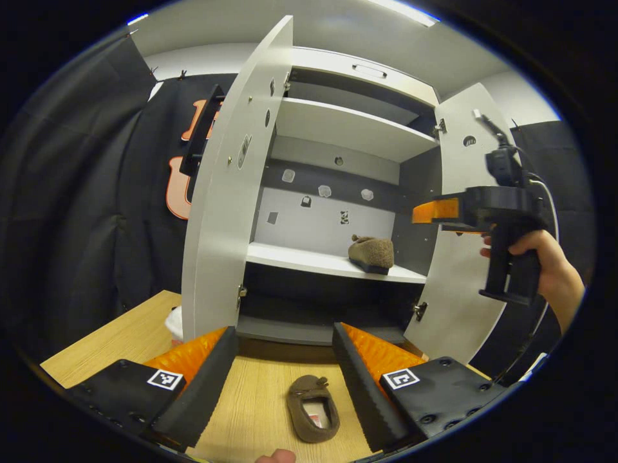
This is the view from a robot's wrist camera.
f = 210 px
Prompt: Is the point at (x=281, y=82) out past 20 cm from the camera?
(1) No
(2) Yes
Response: 2

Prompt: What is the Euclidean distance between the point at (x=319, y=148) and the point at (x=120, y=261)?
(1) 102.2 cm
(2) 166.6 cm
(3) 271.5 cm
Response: 1

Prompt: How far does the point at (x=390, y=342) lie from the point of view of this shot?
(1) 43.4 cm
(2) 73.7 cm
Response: 1

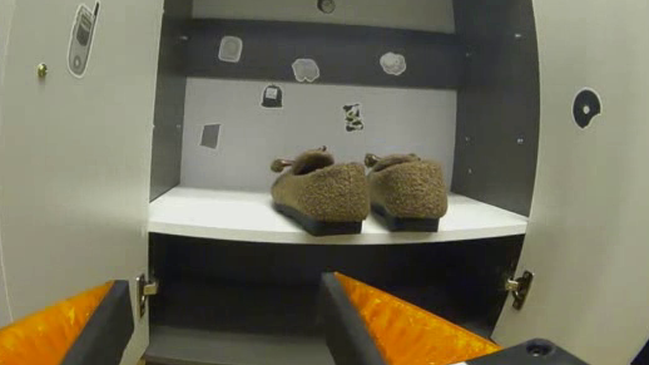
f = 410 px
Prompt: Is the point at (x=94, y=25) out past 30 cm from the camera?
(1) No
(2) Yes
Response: 1

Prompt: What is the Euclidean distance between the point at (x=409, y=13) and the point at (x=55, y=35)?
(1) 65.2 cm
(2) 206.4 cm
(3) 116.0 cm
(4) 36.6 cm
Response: 1

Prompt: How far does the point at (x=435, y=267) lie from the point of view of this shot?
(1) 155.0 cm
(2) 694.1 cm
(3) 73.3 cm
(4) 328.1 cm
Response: 3

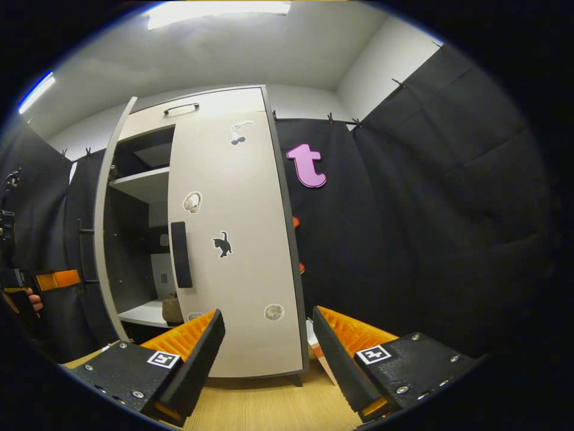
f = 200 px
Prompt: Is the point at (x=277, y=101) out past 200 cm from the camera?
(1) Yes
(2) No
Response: 2

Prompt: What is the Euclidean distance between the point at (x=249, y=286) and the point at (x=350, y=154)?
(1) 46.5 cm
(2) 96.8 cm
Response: 2

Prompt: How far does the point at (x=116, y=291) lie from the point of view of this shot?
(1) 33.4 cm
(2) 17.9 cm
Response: 1

